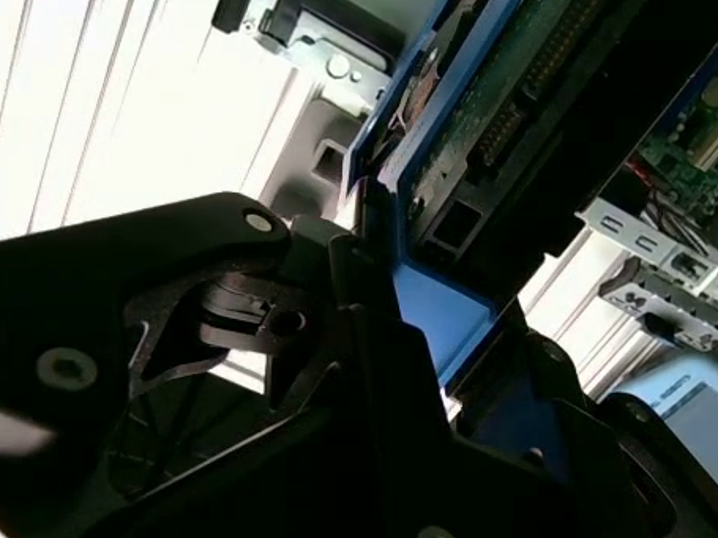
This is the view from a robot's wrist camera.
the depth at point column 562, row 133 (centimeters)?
11.9cm.
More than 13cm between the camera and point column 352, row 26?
Yes.
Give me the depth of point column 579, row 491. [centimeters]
8.5cm.
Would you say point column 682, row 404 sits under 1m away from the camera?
Yes.
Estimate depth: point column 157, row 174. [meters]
0.494m.
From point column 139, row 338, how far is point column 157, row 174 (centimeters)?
43.0cm.
